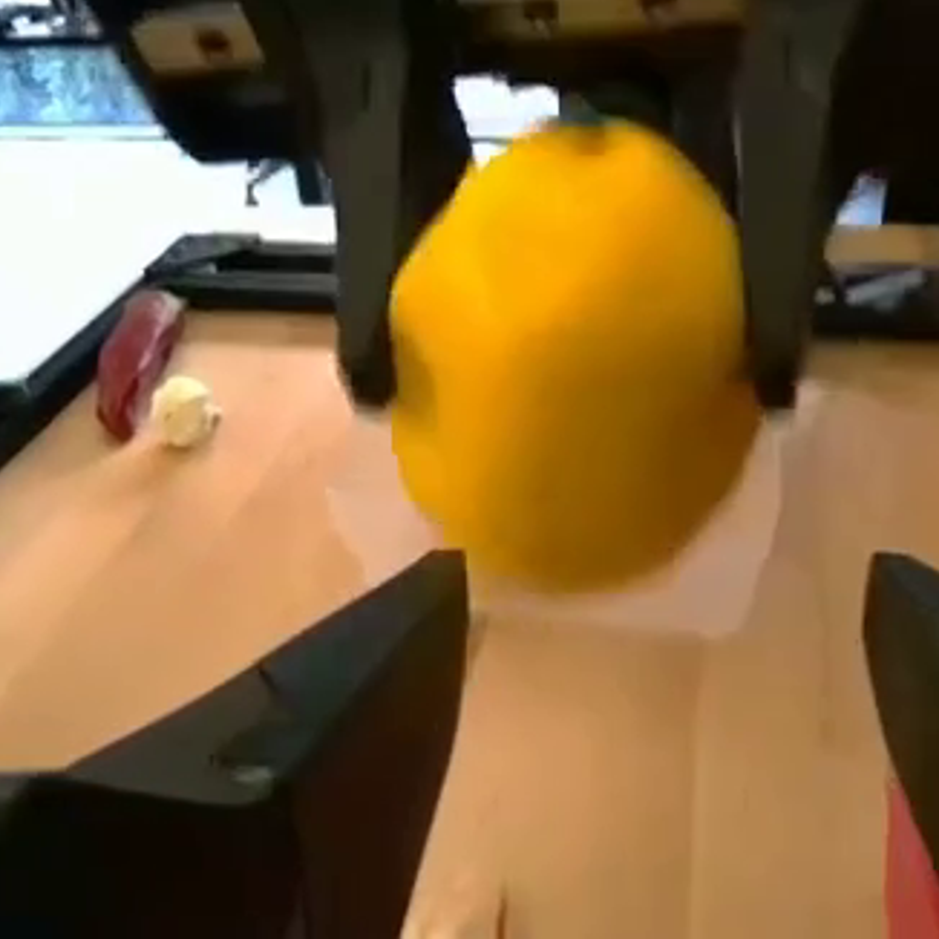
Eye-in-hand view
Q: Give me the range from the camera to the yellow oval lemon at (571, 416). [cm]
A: 9.8 cm.
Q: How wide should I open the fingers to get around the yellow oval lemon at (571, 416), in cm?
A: 3.9 cm.
